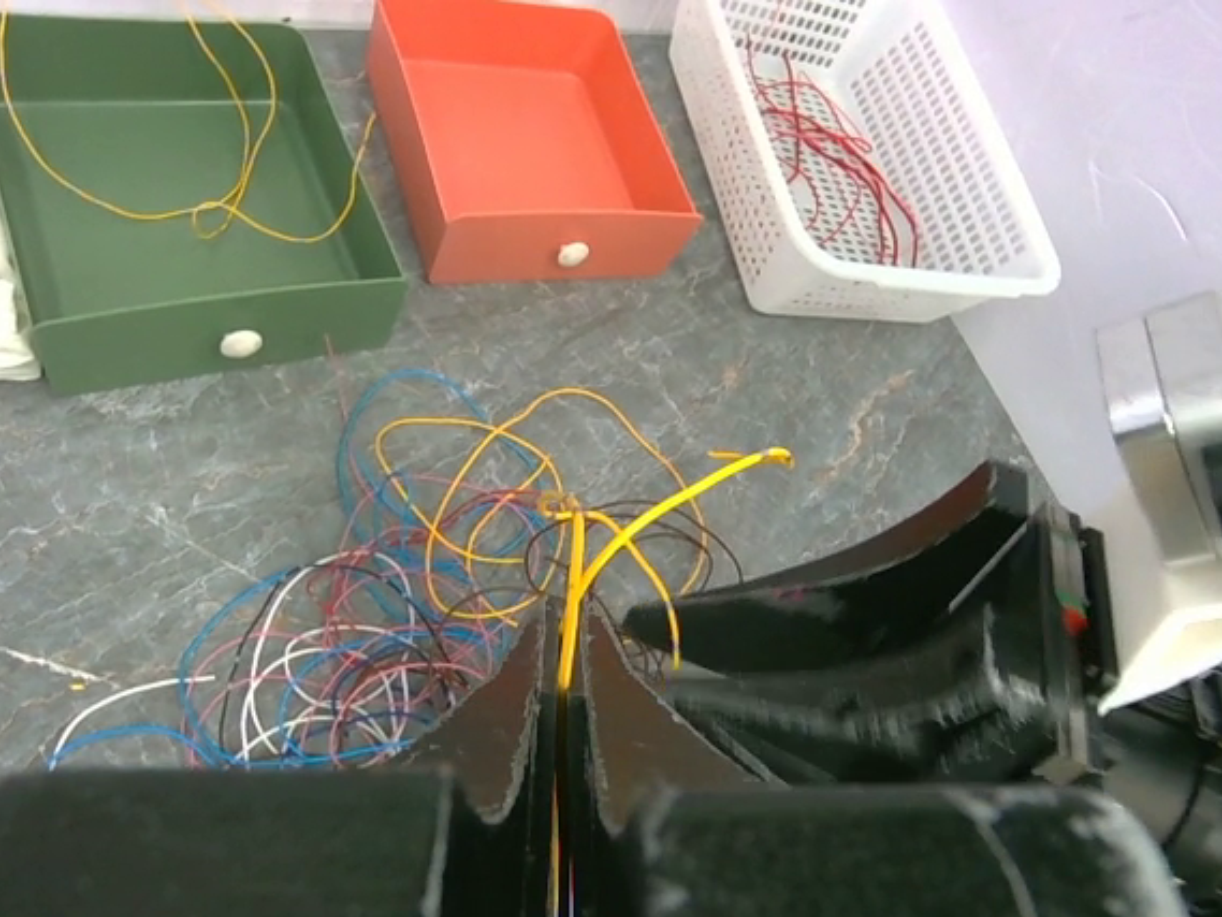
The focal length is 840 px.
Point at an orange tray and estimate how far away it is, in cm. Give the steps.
Position in the image: (535, 170)
Edge pixels: (390, 143), (660, 132)
Apparent size = sqrt((660 - 390)^2 + (143 - 132)^2) = 270 px
Actual size ≈ 19.4 cm
Distance from the camera = focal length * actual size / apparent size = 840 * 19.4 / 270 = 60.4 cm
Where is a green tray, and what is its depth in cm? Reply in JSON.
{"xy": [121, 102], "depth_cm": 50.6}
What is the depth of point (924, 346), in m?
0.72
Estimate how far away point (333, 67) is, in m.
0.59
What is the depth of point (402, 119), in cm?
53.7
